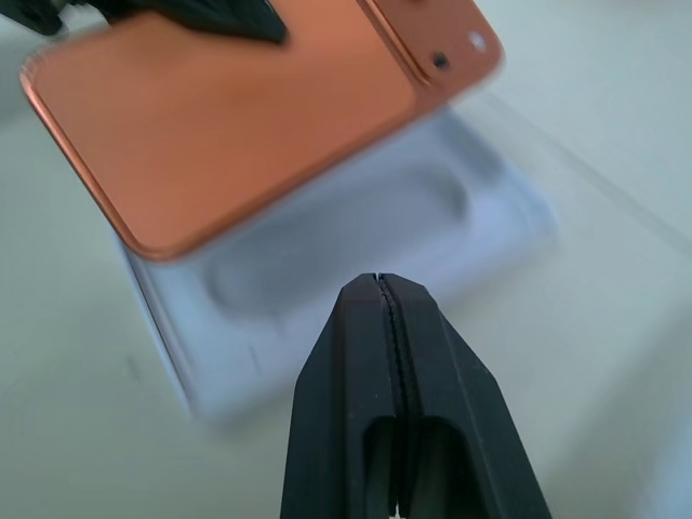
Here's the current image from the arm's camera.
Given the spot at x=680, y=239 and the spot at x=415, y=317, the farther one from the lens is the spot at x=680, y=239.
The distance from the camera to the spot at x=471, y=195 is 20.5 centimetres.
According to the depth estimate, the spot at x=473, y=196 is 20.4 centimetres from the camera.
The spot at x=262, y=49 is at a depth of 15.6 centimetres.
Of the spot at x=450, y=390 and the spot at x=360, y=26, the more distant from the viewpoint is the spot at x=360, y=26.
